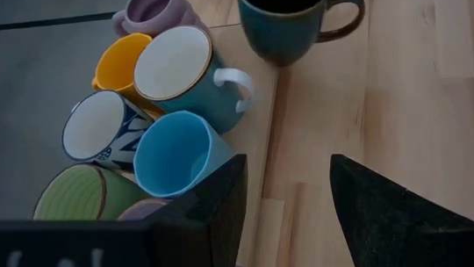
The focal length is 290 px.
For the TCP to aim directly at the green mug at (74,191), the required in-plane correction is 20.1 cm left and 10.5 cm down.
The move that takes the tool tip to the orange mug at (121,57), in its own frame, is 20.7 cm left, 0.5 cm up and 28.8 cm forward.
Along the gripper's pointing direction, the green mug at (74,191) lies ahead of the fingertips by 14.0 cm.
The along-axis distance from the fingertips to the white-lined teal mug at (183,68) works out to 19.4 cm.
In the gripper frame, the vertical correction needed to align with the dark brown ceramic mug at (283,7) is 6.7 cm up.
According to the wrist camera, the white-lined teal mug at (183,68) sits relative to the claw's center line at 0.6 cm up.
With respect to the fingers, the white-lined teal mug at (183,68) is located on the left.
The side-to-side move that centers the gripper on the light blue mug at (174,157) is 11.5 cm left.
